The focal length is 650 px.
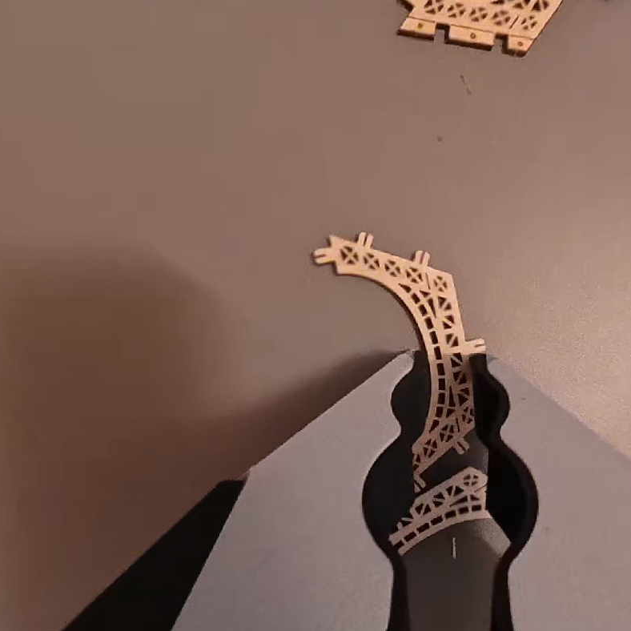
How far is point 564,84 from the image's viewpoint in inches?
6.09

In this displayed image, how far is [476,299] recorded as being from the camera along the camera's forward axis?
154 mm

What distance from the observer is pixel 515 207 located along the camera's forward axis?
6.07 inches

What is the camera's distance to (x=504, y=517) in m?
0.098

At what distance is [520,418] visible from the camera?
0.334ft

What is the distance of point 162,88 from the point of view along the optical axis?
6.60 inches

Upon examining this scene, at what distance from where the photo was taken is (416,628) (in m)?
0.149

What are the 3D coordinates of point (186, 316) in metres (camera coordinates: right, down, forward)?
(-0.027, 0.002, 0.163)

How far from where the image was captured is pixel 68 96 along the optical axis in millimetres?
170

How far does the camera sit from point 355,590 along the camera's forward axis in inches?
2.89
